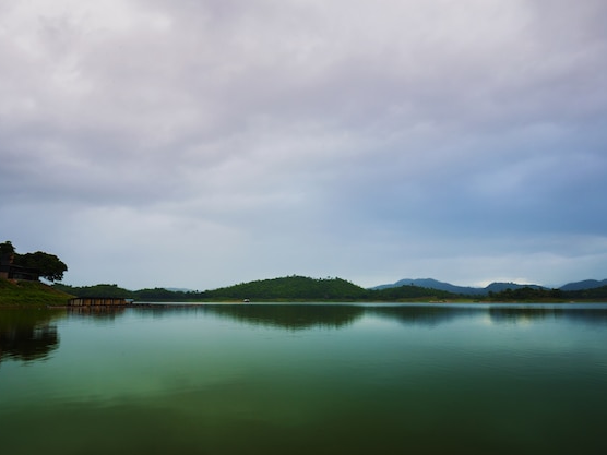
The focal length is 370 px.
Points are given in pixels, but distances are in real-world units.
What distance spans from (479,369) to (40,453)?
28090mm

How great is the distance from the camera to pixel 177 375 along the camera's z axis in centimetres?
2671

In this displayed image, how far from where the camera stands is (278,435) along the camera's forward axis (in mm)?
15286

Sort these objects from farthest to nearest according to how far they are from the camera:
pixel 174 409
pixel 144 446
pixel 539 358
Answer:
1. pixel 539 358
2. pixel 174 409
3. pixel 144 446

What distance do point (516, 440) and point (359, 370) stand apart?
14.9 m

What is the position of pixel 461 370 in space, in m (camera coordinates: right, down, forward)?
(12.34, 11.22, 28.78)

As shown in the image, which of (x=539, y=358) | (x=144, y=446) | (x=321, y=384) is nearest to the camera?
(x=144, y=446)

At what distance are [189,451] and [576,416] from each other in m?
18.0

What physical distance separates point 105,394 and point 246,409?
8859mm

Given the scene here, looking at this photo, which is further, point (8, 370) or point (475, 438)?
point (8, 370)

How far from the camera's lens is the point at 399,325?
230 ft

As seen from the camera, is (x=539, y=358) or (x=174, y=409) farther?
(x=539, y=358)

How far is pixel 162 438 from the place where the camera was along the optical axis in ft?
49.5

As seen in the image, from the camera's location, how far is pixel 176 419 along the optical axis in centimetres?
1720

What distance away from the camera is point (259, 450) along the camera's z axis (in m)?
13.8

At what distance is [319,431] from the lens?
15764mm

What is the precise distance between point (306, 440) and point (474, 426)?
7.67m

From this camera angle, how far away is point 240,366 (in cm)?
3024

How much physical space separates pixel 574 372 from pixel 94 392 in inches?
1313

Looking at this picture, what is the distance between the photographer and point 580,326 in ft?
208

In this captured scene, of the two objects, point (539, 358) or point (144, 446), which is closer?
point (144, 446)

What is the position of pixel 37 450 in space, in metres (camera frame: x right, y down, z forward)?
(-9.69, 8.17, 14.03)

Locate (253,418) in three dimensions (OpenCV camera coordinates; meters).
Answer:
(-2.27, 8.85, 17.36)
